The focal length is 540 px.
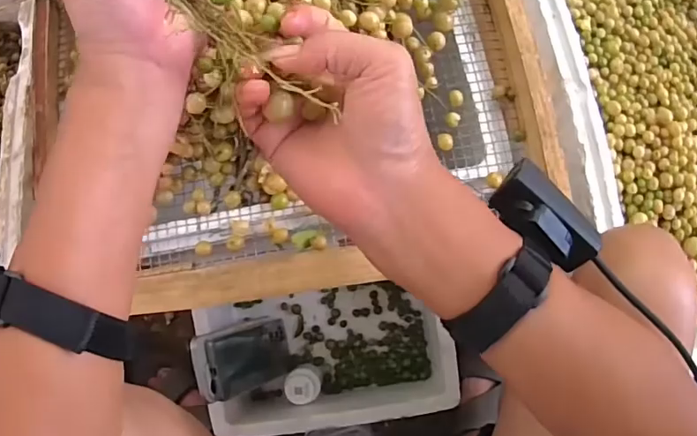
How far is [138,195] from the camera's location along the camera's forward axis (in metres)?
0.25

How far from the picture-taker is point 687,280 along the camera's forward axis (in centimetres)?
32.0

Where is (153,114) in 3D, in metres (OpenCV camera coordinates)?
(-0.098, -0.053, 0.259)

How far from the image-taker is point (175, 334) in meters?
0.72

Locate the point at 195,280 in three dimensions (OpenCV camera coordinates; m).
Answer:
(-0.122, 0.051, 0.421)

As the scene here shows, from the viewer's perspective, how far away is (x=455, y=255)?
26.9 centimetres

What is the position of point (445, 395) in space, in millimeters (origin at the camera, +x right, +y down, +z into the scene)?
(115, 202, 596)

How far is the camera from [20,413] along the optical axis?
7.45 inches

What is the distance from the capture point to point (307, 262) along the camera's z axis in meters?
0.43

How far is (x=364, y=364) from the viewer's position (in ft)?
2.36

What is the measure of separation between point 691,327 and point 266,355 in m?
0.56

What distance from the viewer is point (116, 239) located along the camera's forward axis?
0.24 m

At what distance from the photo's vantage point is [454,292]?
0.895 ft
